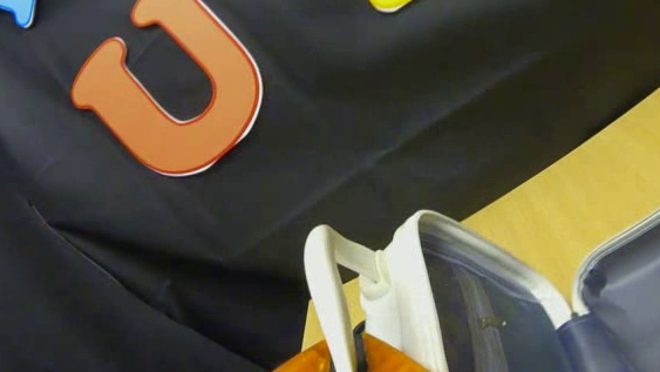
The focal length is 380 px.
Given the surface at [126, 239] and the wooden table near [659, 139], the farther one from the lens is the surface at [126, 239].
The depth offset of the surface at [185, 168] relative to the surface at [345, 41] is 10.6 cm.
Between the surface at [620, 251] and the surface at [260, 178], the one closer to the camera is the surface at [620, 251].
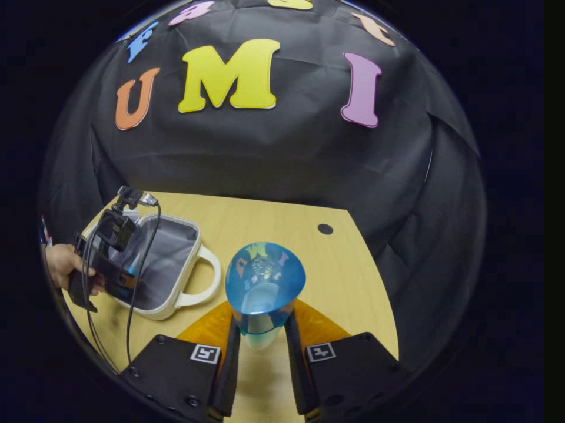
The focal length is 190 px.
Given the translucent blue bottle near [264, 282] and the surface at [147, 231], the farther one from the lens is the surface at [147, 231].
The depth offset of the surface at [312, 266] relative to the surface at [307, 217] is -20.2 cm.
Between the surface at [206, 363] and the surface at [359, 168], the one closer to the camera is the surface at [206, 363].
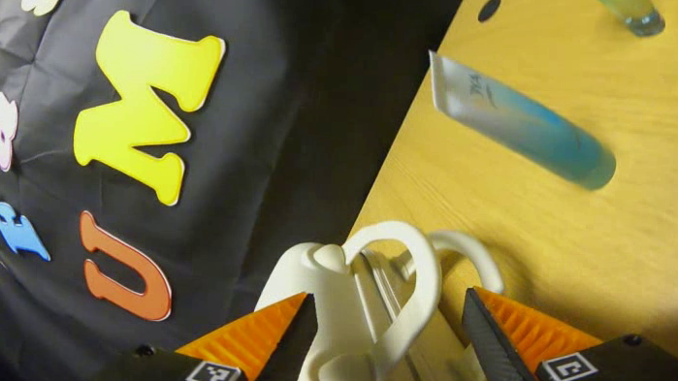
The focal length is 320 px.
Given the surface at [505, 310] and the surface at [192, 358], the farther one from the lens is the surface at [505, 310].
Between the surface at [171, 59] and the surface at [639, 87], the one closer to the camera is the surface at [639, 87].
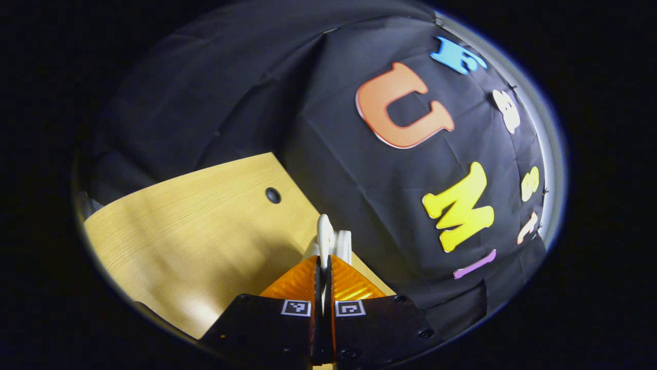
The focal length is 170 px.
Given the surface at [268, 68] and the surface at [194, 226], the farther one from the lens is the surface at [268, 68].
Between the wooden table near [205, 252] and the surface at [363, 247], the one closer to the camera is the wooden table near [205, 252].
